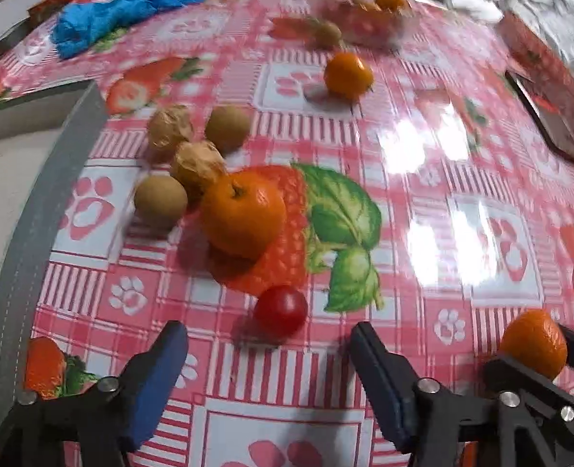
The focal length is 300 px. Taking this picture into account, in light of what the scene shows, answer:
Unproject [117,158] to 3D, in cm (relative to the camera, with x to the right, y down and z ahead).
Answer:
(-10.5, -4.8, 16.1)

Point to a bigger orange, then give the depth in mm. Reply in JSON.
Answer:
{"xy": [244, 213], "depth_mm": 115}

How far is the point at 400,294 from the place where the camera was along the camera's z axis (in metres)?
0.132

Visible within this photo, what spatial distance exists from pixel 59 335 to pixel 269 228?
4.60 inches

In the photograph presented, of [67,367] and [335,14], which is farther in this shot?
[335,14]

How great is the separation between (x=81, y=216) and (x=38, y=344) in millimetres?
76

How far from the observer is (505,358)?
92mm

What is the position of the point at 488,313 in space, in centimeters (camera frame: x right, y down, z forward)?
(10.9, 4.1, 12.9)

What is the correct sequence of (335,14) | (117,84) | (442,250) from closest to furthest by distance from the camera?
(442,250)
(117,84)
(335,14)

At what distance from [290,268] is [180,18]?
1.093ft

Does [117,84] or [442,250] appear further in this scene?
[117,84]

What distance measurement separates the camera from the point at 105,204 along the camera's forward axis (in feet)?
0.475

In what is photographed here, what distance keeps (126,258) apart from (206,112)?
110mm

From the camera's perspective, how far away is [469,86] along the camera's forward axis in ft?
0.796

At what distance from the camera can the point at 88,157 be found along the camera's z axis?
159 millimetres

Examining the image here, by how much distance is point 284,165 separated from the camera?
0.537ft

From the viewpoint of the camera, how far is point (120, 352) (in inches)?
4.31

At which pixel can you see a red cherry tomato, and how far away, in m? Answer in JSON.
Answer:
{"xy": [281, 310], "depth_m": 0.108}

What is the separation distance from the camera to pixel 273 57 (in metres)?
0.224
